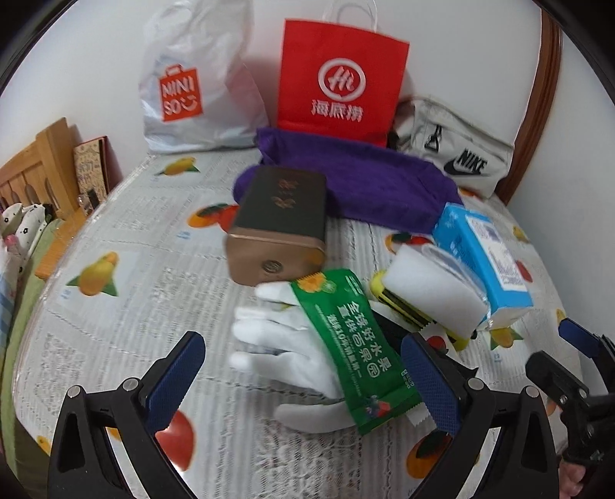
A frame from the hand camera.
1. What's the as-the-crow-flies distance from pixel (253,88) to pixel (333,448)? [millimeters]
Roughly 514 mm in a straight line.
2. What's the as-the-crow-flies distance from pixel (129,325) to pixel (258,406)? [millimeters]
Roughly 137 mm in a straight line.
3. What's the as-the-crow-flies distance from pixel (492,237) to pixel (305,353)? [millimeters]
Roughly 270 mm in a straight line.
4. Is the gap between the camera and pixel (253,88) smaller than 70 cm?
Yes
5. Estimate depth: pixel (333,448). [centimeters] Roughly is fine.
Somewhere near 13 cm.
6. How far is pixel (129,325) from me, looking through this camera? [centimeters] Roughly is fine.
Depth: 17 cm.
